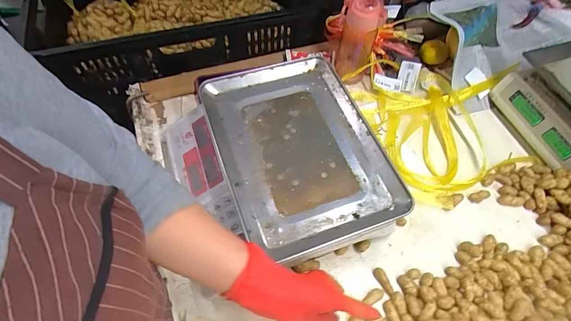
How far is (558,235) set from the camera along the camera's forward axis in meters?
0.556

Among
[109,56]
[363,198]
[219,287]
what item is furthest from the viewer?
[109,56]

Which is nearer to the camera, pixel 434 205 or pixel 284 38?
pixel 434 205

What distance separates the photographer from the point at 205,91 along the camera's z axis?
0.562m

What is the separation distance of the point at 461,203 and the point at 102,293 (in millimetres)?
570

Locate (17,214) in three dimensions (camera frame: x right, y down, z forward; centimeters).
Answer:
(-13.5, 2.7, 17.0)

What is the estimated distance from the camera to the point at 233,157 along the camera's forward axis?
514 mm

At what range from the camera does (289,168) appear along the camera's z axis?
1.660 feet

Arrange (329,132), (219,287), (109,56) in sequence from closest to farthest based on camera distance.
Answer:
(219,287) < (329,132) < (109,56)

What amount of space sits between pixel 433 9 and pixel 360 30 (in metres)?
0.174

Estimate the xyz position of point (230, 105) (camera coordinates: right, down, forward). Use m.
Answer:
(-0.091, -0.092, 0.563)

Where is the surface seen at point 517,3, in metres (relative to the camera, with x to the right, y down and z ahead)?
(0.545, -0.368, 0.791)

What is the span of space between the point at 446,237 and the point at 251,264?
0.364m

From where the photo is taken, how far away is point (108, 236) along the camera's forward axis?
220 mm

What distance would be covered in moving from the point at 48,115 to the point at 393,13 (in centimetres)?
66.3

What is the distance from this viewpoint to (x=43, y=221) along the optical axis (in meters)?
0.178

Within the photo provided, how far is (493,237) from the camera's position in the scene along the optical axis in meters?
0.559

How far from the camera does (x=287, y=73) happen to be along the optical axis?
60.1 centimetres

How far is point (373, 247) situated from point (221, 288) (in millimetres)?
282

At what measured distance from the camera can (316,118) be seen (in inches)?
21.97

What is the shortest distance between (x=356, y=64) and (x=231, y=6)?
42.9cm

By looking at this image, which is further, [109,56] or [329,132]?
[109,56]

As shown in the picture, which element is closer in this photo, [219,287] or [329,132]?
[219,287]
